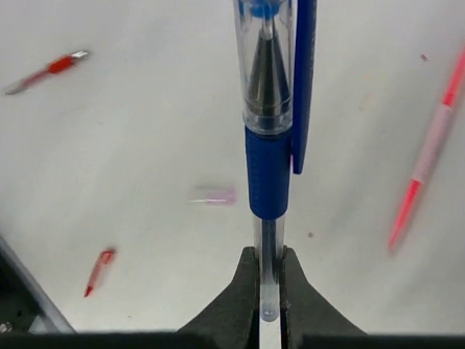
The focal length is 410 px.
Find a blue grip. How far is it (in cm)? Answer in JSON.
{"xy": [269, 154], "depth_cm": 9.0}
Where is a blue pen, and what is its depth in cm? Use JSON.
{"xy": [275, 51], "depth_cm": 6.7}
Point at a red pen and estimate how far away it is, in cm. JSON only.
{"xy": [440, 124], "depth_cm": 24.7}
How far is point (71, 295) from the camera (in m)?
0.379
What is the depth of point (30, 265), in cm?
40.7
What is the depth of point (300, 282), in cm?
11.1
